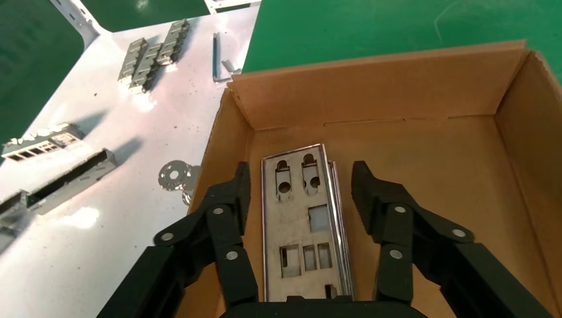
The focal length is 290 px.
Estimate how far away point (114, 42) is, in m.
0.63
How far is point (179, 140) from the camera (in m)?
0.41
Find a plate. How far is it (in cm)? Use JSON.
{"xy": [304, 218], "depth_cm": 18.4}
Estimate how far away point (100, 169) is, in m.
0.40
